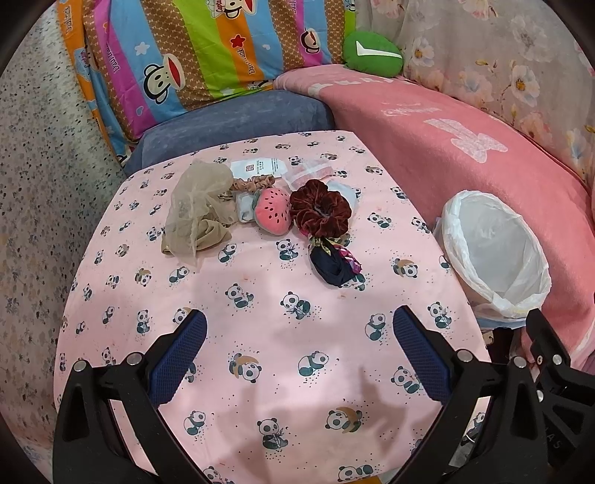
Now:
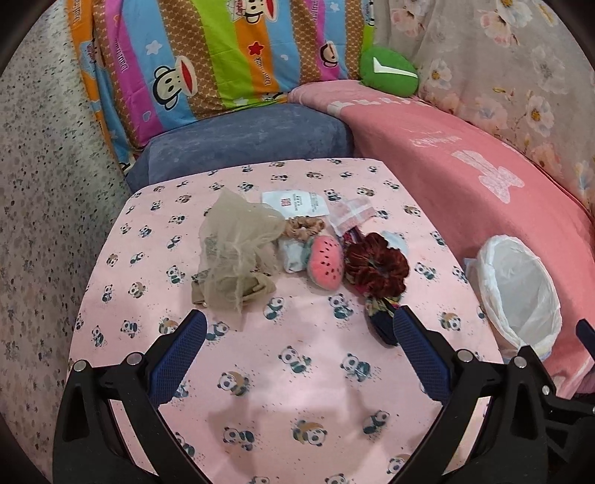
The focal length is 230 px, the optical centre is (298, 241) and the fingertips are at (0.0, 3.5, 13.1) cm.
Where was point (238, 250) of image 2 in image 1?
[192, 199]
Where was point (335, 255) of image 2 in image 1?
[280, 202]
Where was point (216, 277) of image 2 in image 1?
[177, 225]
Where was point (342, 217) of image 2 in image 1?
[296, 174]
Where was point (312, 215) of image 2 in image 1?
[268, 174]
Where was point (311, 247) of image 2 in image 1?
[259, 197]
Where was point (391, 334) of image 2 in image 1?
[331, 273]
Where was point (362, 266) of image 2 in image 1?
[302, 209]
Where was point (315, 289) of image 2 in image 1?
[264, 235]
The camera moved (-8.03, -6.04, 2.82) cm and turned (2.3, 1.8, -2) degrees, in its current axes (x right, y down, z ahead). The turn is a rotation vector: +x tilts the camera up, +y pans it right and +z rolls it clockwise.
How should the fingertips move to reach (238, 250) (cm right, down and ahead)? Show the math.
In image 1: (192, 199)
Lens distortion: too large to triangulate
Estimated depth ~ 24.2 cm
Right of the camera = (x - centre x) * depth / focal length = (238 - 298) * 24.2 / 230 = -6.3 cm
Down from the camera = (y - centre y) * depth / focal length = (250 - 241) * 24.2 / 230 = 0.9 cm
Offset = (right, down, depth) - fingertips = (-6.3, 0.9, 24.2) - (0.0, 3.5, 13.1) = (-6.3, -2.6, 11.1) cm
Is that point where the fingertips would close? no
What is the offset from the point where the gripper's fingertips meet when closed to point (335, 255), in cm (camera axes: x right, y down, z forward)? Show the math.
In image 1: (280, 202)
Lens distortion: small
Corrected for the turn = (280, 202) rotated by (-2.3, -1.8, 2) degrees = (274, 211)
Shift in x = 274 - 335 = -61 px
Pixels from centre = 274 - 298 = -24 px
Depth = (focal length * move right - pixels from centre * move ahead) / shift = (230 * (-8.03) - (-24) * 2.82) / (-61) = (-1846.9 - (-67.68)) / (-61) = -1779.22 / (-61) = 29.2 cm
Right of the camera = (x - centre x) * depth / focal length = (335 - 298) * 29.2 / 230 = 4.7 cm
Down from the camera = (y - centre y) * depth / focal length = (255 - 241) * 29.2 / 230 = 1.8 cm
Offset = (right, down, depth) - fingertips = (4.7, 1.8, 29.2) - (0.0, 3.5, 13.1) = (4.7, -1.7, 16.1) cm
Is that point where the fingertips would close? no
